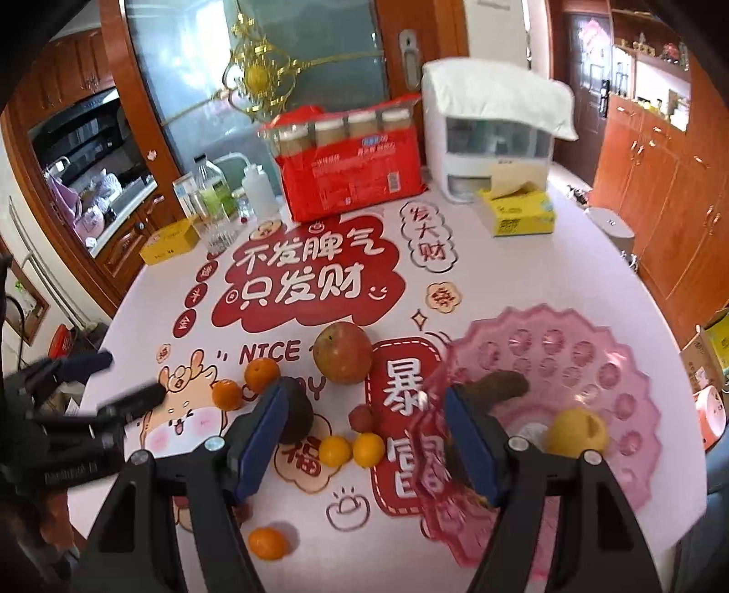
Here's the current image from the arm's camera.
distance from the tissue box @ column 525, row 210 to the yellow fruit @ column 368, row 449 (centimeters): 44
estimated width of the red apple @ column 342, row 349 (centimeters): 6
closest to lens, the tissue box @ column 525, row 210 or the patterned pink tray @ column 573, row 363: patterned pink tray
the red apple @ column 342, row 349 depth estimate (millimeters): 289
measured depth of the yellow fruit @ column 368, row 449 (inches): 10
